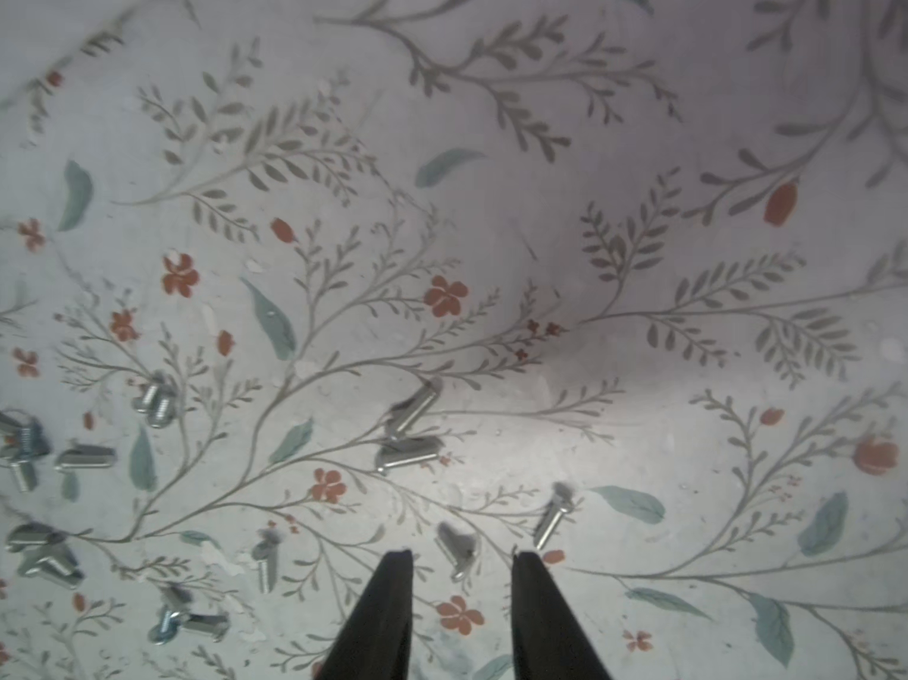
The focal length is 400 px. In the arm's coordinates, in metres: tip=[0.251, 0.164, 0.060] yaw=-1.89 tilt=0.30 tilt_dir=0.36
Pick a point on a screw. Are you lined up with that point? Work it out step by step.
Screw: pixel (415, 407)
Going straight down, the gripper lands at: (491, 458)
Gap right in the image ≈ -0.027 m
Gap up in the image ≈ 0.018 m
Image right, in the arm's axes = (cos(yaw), sin(yaw)) = (cos(-1.89), sin(-1.89)) = (-0.314, -0.949)
Image up, in the arm's axes = (-sin(yaw), cos(yaw)) = (0.949, -0.314)
Move = gap right · image right + gap up · image up = -0.027 · (-0.314, -0.949) + 0.018 · (0.949, -0.314) = (0.026, 0.020) m
New position = tip + move = (0.251, 0.164) + (0.026, 0.020) = (0.277, 0.184) m
Distance to move = √(0.026² + 0.020²) = 0.033 m
Lined up (within 0.02 m)? 0.033 ≥ 0.02, so no
